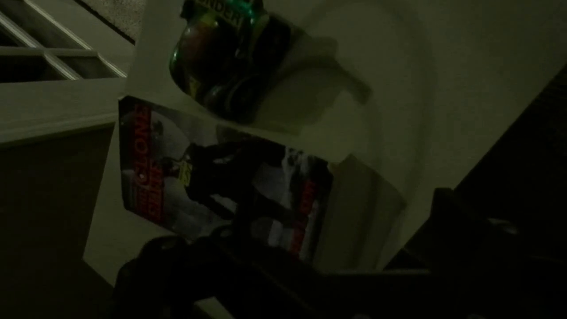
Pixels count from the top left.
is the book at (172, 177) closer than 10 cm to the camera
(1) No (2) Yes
1

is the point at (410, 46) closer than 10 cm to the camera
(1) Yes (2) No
2

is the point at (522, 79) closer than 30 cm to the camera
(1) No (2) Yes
2

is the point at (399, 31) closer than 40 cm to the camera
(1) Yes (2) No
1

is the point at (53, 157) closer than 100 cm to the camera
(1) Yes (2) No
1

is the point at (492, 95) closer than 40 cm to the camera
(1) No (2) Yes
2

